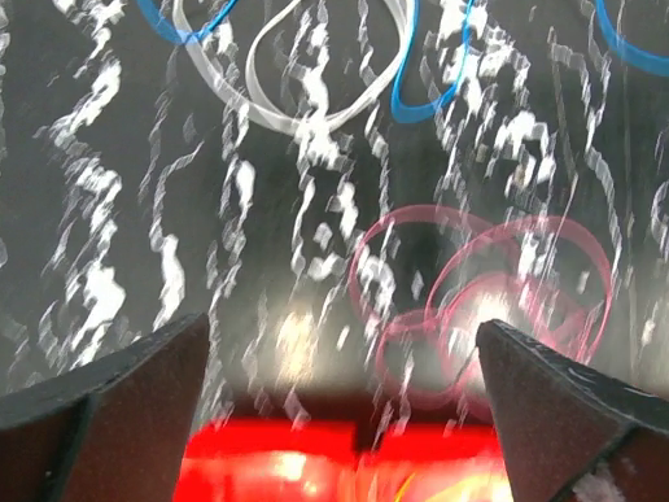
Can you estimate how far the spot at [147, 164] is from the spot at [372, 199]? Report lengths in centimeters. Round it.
Approximately 16 cm.
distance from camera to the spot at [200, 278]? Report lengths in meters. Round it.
It's 0.35 m away.
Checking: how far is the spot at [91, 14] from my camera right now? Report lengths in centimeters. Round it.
It's roughly 37 cm from the lens.
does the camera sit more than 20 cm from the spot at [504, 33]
Yep.
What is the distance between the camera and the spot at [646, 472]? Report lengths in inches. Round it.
3 in or so.
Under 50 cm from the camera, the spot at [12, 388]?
Yep.
